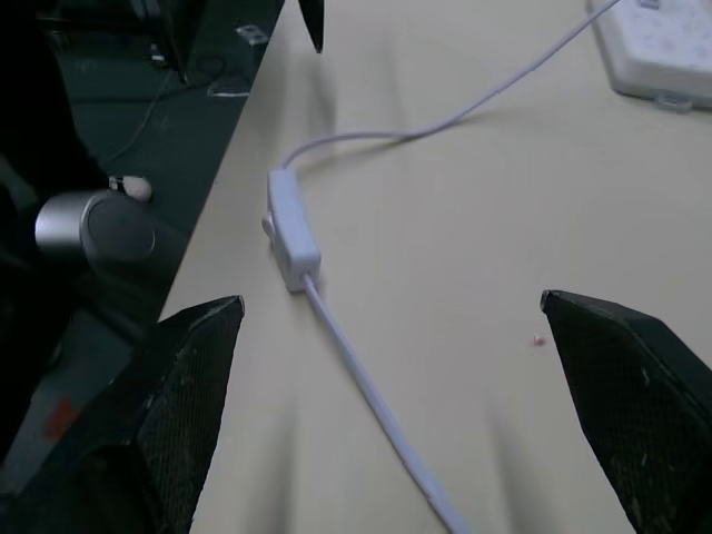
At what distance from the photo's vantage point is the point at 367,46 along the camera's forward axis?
33.5 centimetres

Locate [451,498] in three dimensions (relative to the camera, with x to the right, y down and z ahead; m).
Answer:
(0.036, 0.083, 0.156)

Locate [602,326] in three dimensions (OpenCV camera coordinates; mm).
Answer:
(46, 11, 80)

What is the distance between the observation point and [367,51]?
1.086 feet

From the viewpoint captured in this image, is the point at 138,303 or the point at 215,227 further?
the point at 138,303

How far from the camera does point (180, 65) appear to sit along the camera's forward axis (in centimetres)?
22.3

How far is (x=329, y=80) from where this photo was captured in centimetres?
30.3

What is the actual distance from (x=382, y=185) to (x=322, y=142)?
47mm

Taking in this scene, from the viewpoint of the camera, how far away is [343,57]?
322 mm

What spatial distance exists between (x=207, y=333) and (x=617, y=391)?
74 millimetres

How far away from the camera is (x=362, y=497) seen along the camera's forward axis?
15.3cm

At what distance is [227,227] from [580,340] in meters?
0.173

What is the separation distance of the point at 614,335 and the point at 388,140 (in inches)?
8.52

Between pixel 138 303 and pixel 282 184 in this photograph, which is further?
pixel 138 303

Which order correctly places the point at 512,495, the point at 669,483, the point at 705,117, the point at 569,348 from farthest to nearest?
the point at 705,117, the point at 512,495, the point at 569,348, the point at 669,483

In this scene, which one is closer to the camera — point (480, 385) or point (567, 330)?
point (567, 330)

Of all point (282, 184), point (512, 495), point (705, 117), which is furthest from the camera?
point (705, 117)

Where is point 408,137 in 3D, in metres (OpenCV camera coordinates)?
(0.037, -0.082, 0.276)

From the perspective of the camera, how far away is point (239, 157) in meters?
0.248

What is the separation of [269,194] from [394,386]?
0.102 meters

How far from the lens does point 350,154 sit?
10.25 inches

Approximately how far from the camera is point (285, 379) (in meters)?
0.176

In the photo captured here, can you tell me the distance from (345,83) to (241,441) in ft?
0.789
